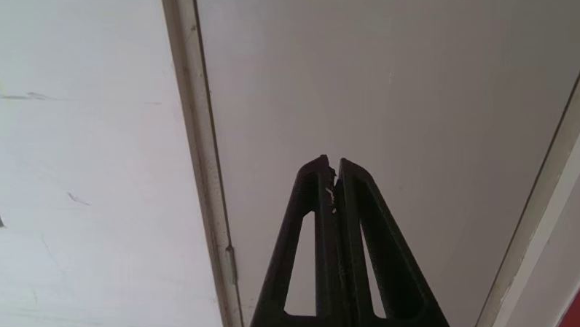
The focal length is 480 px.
the spot at pixel (452, 12) z distance from camera	0.592m
sensor-to-spot at pixel (377, 44) distance	0.628m
the spot at pixel (52, 101) camera range	0.713m
the spot at pixel (517, 13) vs the spot at pixel (19, 314) nearer	the spot at pixel (517, 13)
